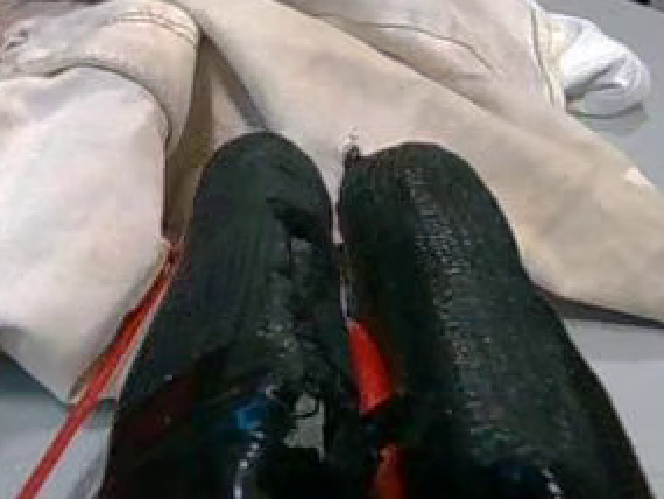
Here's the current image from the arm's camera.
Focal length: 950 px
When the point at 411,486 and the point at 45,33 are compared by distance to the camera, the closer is the point at 411,486.
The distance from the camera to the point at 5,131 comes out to 273 mm.
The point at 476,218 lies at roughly 81 mm from the camera.
